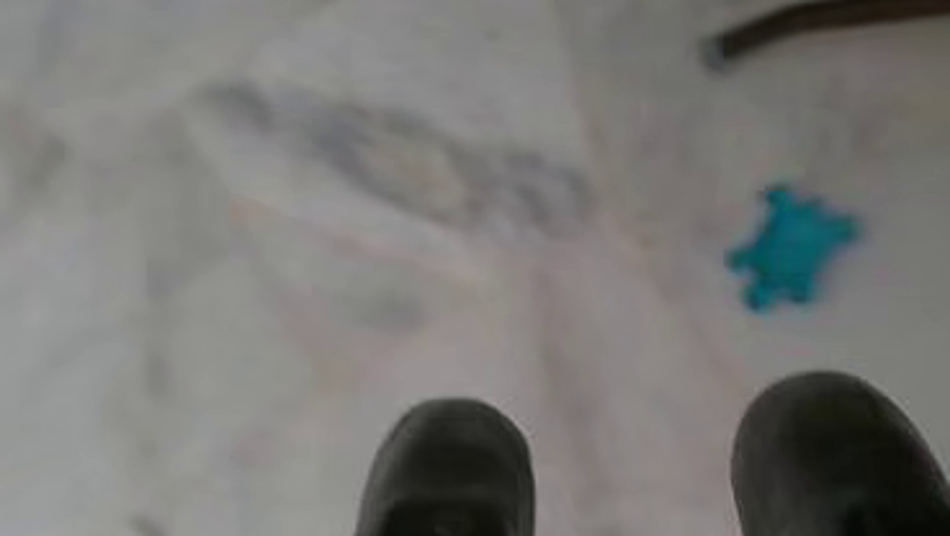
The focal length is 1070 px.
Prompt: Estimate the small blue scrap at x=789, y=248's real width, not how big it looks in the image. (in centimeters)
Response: about 6.4 centimeters

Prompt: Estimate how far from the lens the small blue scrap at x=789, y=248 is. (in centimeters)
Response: about 77.1 centimeters

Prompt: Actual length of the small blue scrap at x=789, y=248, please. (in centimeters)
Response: about 10.0 centimeters

